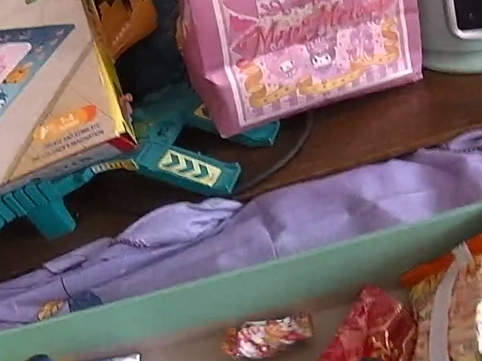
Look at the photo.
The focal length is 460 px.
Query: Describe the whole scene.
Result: A pink bag with cartoon characters, a printed box and a teal plastic object with chevron markings sit on a dark wooden surface. A purple cloth lies in front of them, beside the edge of a pale green container. Several shiny wrapped packets are near the bottom of the view.
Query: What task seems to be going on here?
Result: It may be sorting or picking up packaged snacks, but no action is clearly visible.
Query: What is the Euclidean distance between the orange-ended printed snack bag at column 465, row 312 and the dark wooden counter at column 372, row 118? (Unit: metres)
Result: 0.256 m
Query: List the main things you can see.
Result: Pink bag, printed box, teal plastic object, purple cloth, pale green container, wrapped snacks
